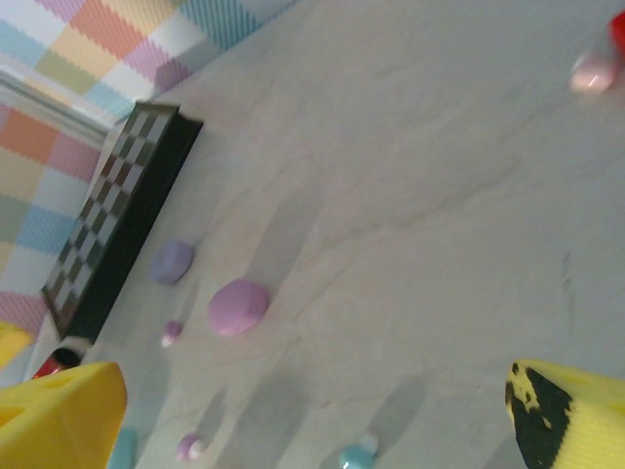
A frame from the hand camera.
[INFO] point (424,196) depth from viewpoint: 0.277 meters
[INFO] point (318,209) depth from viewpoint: 0.341 meters
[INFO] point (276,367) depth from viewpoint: 0.311 meters
